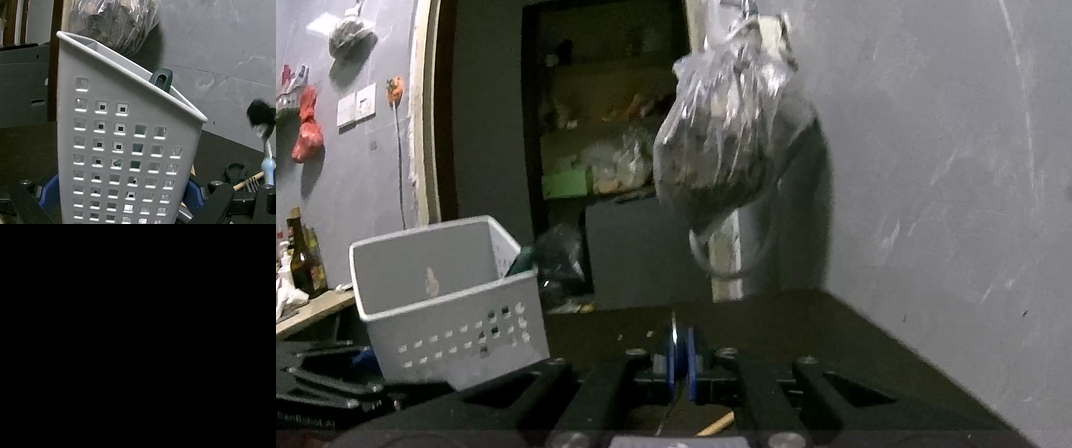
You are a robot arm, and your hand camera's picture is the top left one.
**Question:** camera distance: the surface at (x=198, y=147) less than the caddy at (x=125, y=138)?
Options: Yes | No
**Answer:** No

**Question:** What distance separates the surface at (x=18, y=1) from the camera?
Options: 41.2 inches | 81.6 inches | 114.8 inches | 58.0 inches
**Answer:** 58.0 inches

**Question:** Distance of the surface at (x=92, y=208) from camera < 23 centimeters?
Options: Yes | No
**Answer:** Yes

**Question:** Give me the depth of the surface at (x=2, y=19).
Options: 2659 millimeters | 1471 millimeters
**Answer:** 1471 millimeters

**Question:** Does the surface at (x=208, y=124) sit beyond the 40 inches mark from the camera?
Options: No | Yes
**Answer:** No

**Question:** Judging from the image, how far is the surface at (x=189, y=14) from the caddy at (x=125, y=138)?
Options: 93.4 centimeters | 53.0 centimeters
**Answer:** 53.0 centimeters

